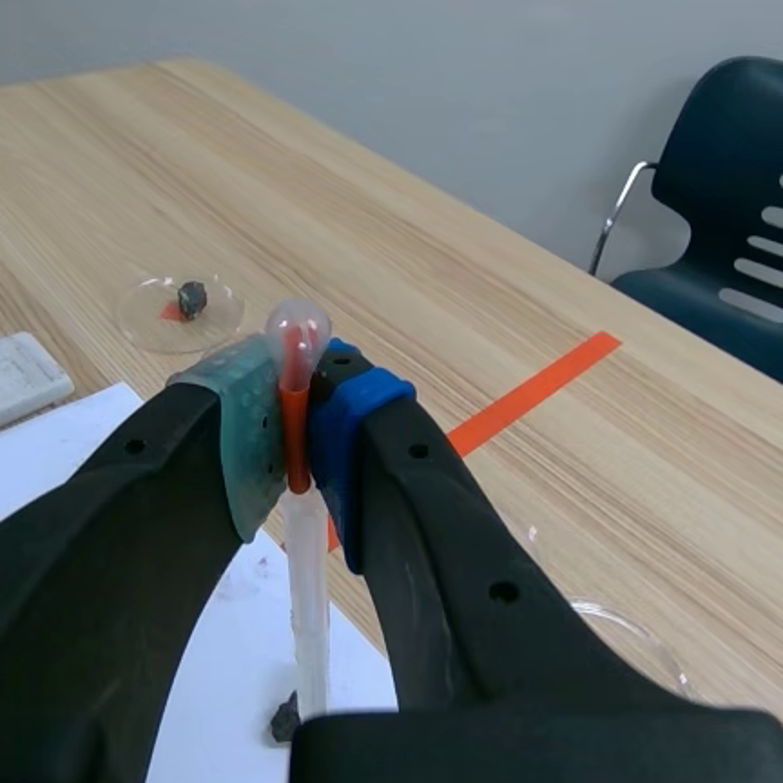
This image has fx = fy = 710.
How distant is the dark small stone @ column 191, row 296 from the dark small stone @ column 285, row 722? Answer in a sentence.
The distance of the dark small stone @ column 285, row 722 from the dark small stone @ column 191, row 296 is about 296 mm.
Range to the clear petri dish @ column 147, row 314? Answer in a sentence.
The clear petri dish @ column 147, row 314 appears at a camera distance of 511 mm.
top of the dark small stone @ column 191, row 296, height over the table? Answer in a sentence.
The top of the dark small stone @ column 191, row 296 is 21 mm above the table.
